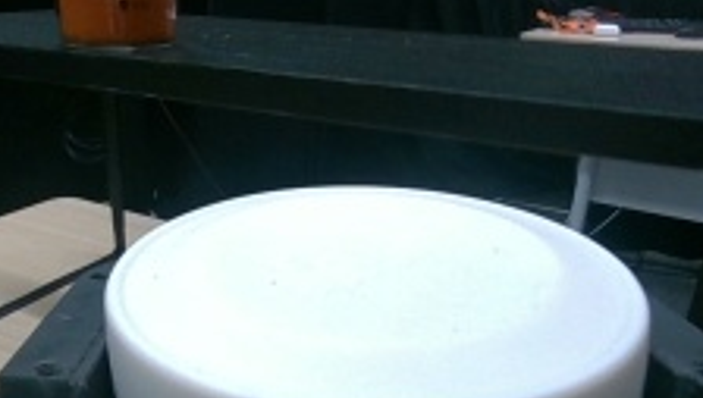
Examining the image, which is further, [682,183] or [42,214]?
[682,183]

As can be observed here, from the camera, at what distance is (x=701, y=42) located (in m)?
1.509

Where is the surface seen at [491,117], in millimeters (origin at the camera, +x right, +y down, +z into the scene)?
(43, -25, 224)

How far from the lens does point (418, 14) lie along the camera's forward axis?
7.534ft

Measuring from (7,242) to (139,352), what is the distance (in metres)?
0.652

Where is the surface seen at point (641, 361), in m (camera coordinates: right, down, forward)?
(0.028, 0.016, 0.069)

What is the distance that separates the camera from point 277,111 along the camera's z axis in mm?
257

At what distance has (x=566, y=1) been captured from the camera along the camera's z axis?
1.833 metres

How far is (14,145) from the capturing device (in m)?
1.558

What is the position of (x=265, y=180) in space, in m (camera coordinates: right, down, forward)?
(-0.258, -0.054, 2.012)

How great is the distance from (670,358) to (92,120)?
184.9 cm

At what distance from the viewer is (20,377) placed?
0.066 meters

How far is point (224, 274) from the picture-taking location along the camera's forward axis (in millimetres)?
76

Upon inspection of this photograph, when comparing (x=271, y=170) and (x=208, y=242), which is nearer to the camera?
(x=208, y=242)

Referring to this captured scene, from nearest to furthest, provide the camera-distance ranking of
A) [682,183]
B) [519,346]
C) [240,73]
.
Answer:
1. [519,346]
2. [240,73]
3. [682,183]

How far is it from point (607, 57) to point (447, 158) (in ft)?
6.981

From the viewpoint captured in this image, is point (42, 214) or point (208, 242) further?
point (42, 214)

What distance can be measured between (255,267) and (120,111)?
1682 millimetres

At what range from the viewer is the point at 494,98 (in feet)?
0.729

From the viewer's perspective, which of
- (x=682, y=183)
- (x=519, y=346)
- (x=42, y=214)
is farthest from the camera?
(x=682, y=183)

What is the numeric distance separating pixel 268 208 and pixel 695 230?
2.143 meters

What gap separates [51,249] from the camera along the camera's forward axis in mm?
624

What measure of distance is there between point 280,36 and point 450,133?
0.179m
